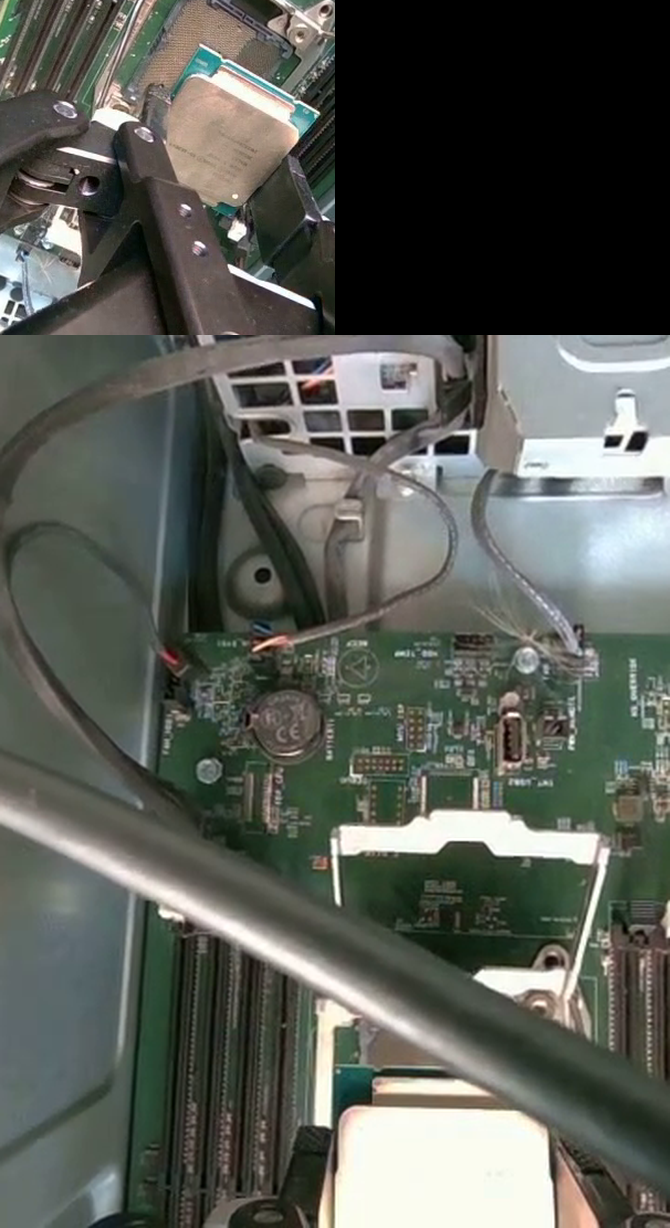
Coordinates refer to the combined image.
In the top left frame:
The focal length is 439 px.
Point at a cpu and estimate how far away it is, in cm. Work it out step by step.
Location: (239, 142)
Opposite edges: (172, 103), (276, 166)
Span in pixels = sqrt((276 - 172)^2 + (166 - 103)^2) = 122 px
Physical span: about 4.2 cm
Distance = focal length * physical span / span in pixels = 439 * 4.2 / 122 = 15.1 cm
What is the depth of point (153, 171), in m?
0.10
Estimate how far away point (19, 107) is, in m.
0.10
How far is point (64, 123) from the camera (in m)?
0.10
